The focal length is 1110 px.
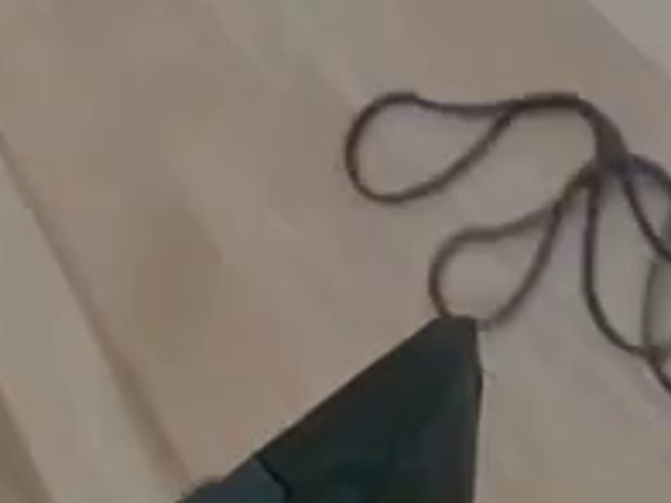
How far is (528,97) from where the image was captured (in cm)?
31.8

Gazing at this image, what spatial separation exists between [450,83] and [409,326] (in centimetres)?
7.5

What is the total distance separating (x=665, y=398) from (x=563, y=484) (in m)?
0.035

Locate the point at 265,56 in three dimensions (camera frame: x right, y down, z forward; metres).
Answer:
(-0.022, -0.066, 0.381)

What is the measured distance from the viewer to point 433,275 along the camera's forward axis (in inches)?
12.78

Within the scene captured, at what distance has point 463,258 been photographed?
1.049ft

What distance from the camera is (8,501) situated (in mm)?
397

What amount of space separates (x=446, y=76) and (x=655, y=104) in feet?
0.227

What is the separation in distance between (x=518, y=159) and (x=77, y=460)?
17.6 cm

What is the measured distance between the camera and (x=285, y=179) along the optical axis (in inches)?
14.32

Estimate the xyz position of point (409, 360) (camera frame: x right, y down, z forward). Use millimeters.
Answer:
(7, 9, 95)

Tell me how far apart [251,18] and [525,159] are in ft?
0.404

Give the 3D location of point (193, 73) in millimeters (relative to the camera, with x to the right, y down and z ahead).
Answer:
(-47, -62, 399)

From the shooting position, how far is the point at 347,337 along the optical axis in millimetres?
337

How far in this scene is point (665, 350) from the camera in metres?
0.279

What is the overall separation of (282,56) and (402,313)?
10.4cm

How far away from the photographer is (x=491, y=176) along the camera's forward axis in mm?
321

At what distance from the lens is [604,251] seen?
0.296 m
